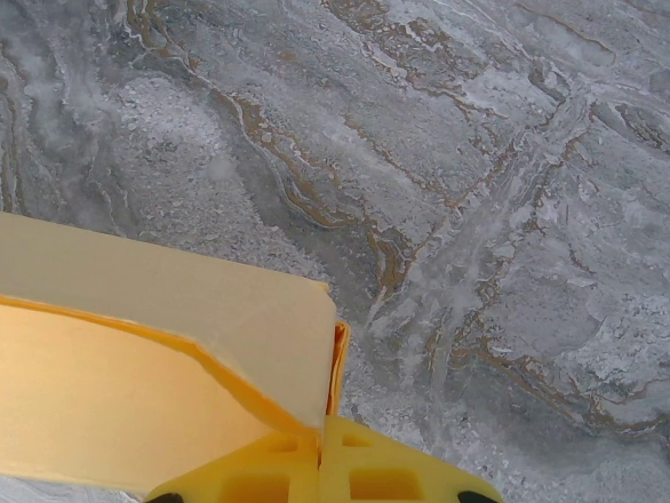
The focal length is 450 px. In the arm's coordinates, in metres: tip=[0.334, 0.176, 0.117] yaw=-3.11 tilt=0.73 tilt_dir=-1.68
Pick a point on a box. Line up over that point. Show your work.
Box: at (118, 388)
Spot straight below the gripper: (289, 423)
Gap right in the image ≈ -0.038 m
Gap up in the image ≈ 0.011 m
Image right, in the arm's axes = (cos(yaw), sin(yaw)) = (cos(-3.11), sin(-3.11)) = (-1.000, -0.032)
Image up, in the arm's axes = (-sin(yaw), cos(yaw)) = (0.032, -1.000)
Move = gap right * image right + gap up * image up = -0.038 * (-1.000, -0.032) + 0.011 * (0.032, -1.000) = (0.038, -0.010) m
Goal = tip + move = (0.334, 0.176) + (0.038, -0.010) = (0.372, 0.166) m
Distance to move = sqrt(0.038^2 + (-0.010)^2) = 0.039 m
Lined up before moving (within 0.02 m)? 0.039 >= 0.02, so no
